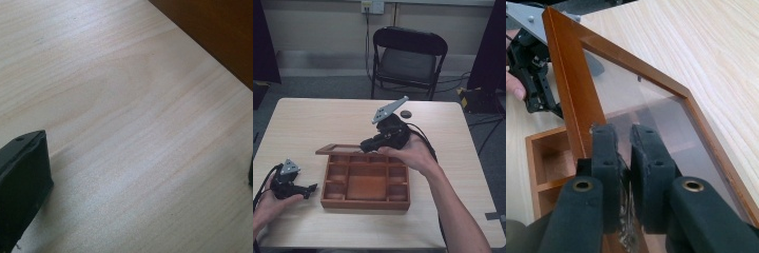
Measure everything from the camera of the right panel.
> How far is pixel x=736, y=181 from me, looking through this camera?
Looks like 10.7 in.
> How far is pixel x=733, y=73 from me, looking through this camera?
Looks like 15.8 in.
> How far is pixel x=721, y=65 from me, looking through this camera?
Looks like 16.1 in.
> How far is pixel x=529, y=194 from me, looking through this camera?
Looks like 11.7 in.
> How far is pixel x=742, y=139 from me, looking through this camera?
Looks like 13.5 in.
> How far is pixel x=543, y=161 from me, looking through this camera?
Looks like 12.0 in.
